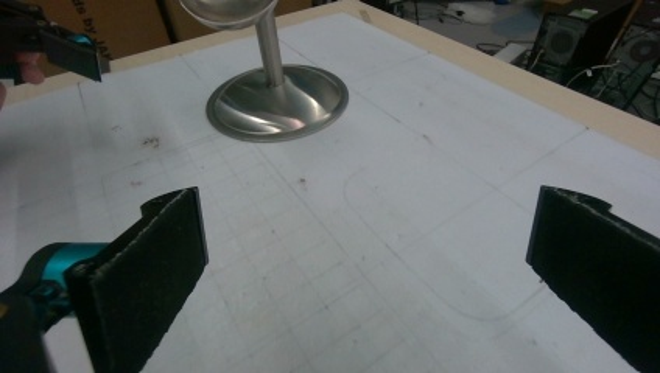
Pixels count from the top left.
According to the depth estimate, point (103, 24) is 1.490 m from the camera.
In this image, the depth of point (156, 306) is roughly 0.067 m.
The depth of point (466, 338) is 0.179 m.
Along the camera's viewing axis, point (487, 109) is 0.329 m out.
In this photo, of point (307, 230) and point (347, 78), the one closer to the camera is point (307, 230).
